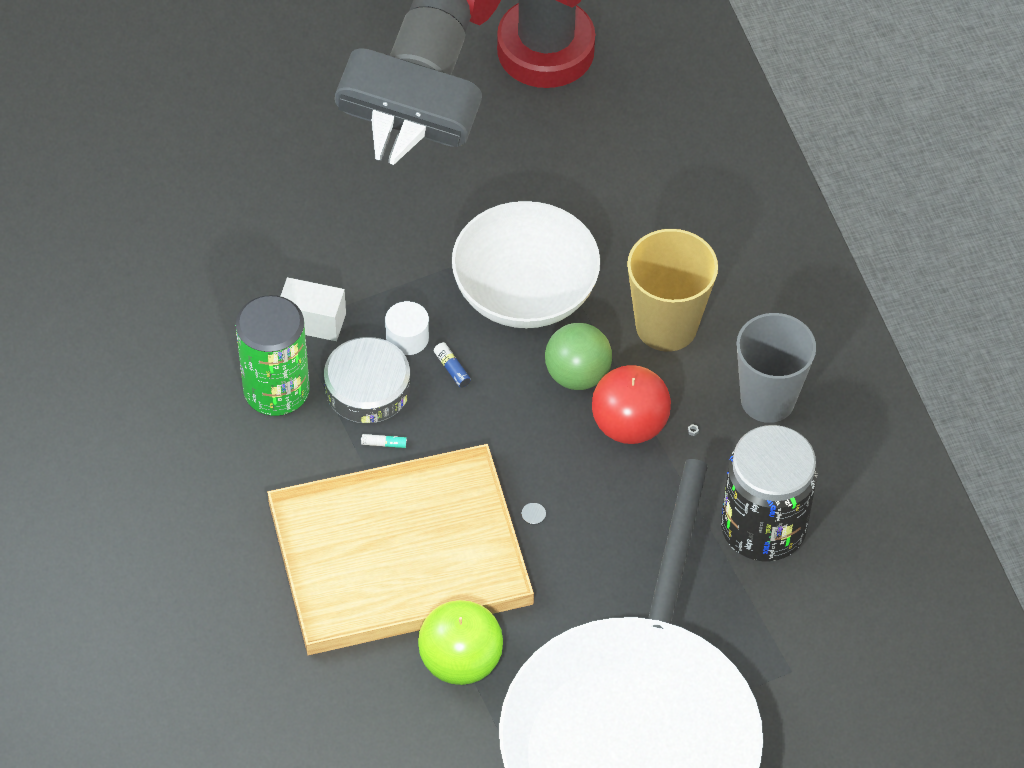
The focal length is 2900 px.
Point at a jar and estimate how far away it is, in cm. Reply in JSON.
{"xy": [769, 493], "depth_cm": 269.1}
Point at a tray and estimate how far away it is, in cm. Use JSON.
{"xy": [397, 547], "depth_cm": 279.3}
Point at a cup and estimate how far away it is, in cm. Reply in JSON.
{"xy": [670, 286], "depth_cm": 293.9}
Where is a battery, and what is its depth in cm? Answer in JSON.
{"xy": [452, 365], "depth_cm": 289.7}
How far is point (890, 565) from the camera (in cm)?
279.3
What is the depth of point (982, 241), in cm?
404.8
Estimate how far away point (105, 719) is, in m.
2.692
